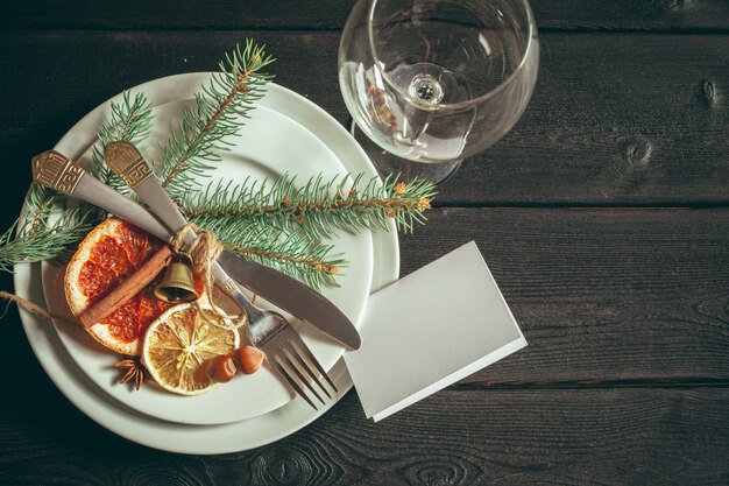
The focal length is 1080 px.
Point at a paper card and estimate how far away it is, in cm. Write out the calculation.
Pixel: (431, 332)
Edge pixels: (359, 391), (494, 281)
Apparent size = sqrt((494 - 359)^2 + (391 - 281)^2) = 174 px
Physical size ≈ 11.6 cm
Distance from the camera = focal length * physical size / apparent size = 1080 * 11.6 / 174 = 72.0 cm
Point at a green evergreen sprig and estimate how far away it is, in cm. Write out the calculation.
Pixel: (316, 204)
Edge pixels: (181, 204), (432, 197)
Apparent size = sqrt((432 - 181)^2 + (204 - 197)^2) = 251 px
Physical size ≈ 16.1 cm
Distance from the camera = focal length * physical size / apparent size = 1080 * 16.1 / 251 = 69.3 cm
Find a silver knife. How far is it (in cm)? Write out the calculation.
Pixel: (238, 267)
Edge pixels: (33, 157), (359, 335)
Apparent size = sqrt((359 - 33)^2 + (335 - 157)^2) = 371 px
Physical size ≈ 23.4 cm
Distance from the camera = focal length * physical size / apparent size = 1080 * 23.4 / 371 = 68.1 cm
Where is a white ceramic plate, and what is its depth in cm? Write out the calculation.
Pixel: (176, 430)
Edge pixels: (117, 430), (344, 129)
Apparent size = sqrt((344 - 117)^2 + (430 - 129)^2) = 377 px
Physical size ≈ 24.8 cm
Distance from the camera = focal length * physical size / apparent size = 1080 * 24.8 / 377 = 71.0 cm
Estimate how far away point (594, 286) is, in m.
0.770
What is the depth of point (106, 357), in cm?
68.6
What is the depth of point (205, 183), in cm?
70.4
